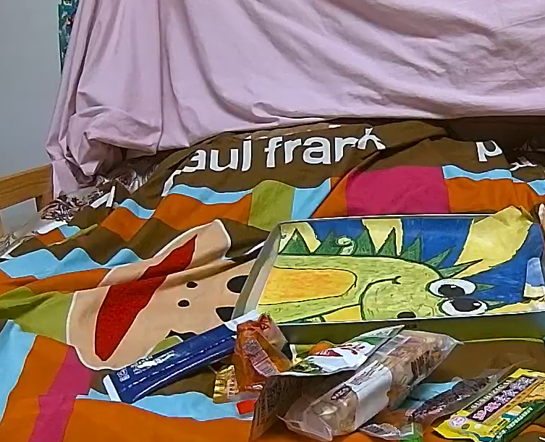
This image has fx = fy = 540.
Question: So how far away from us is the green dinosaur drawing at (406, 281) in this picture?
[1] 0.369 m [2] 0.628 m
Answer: [2] 0.628 m

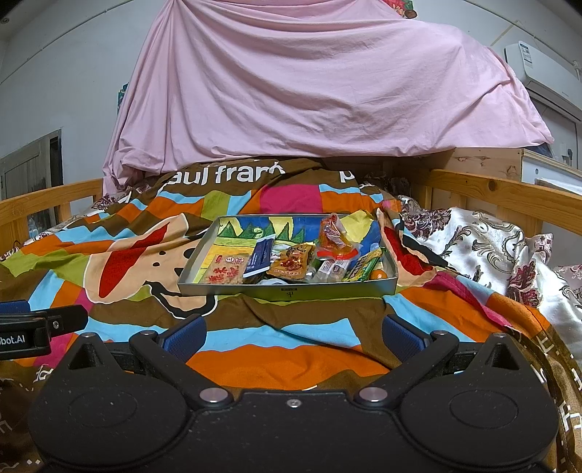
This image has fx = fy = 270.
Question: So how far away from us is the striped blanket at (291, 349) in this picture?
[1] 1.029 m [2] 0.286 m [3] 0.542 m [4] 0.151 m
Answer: [2] 0.286 m

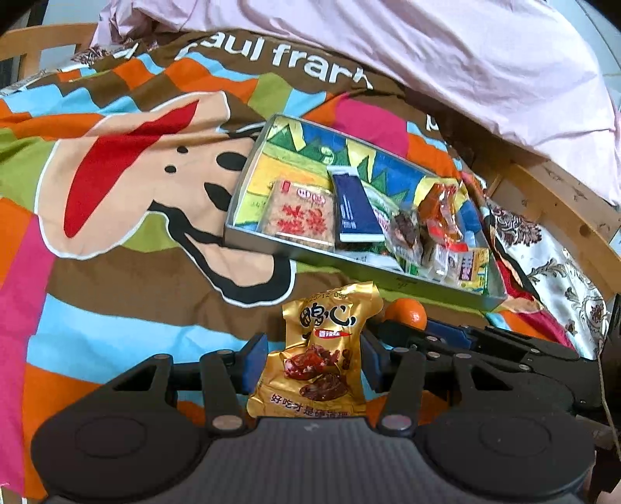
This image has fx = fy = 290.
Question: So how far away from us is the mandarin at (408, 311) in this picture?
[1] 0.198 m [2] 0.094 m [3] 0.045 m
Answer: [1] 0.198 m

